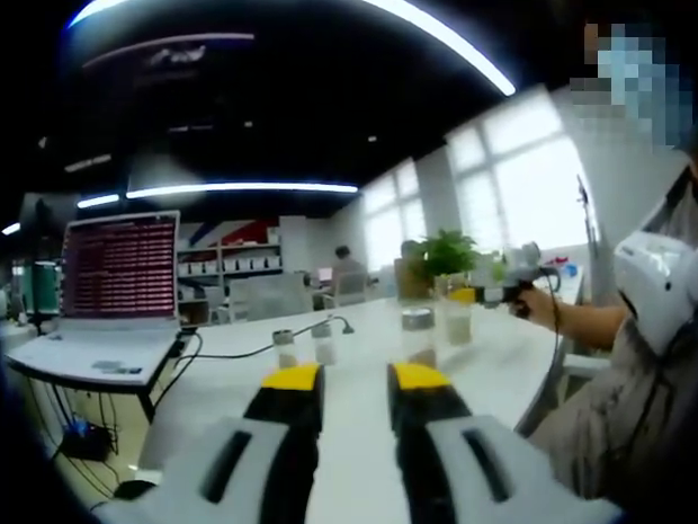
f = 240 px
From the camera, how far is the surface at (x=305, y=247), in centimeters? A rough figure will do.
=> 549 cm from the camera.
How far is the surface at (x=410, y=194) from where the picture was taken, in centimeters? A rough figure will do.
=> Estimated at 361 cm.
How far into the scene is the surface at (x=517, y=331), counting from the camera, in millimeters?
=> Maybe 455 mm.
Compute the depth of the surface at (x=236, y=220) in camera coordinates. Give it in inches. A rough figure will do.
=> The surface at (x=236, y=220) sits about 196 in away.
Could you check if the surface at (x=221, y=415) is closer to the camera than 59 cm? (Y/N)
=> Y.
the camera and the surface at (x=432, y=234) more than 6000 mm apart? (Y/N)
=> N.
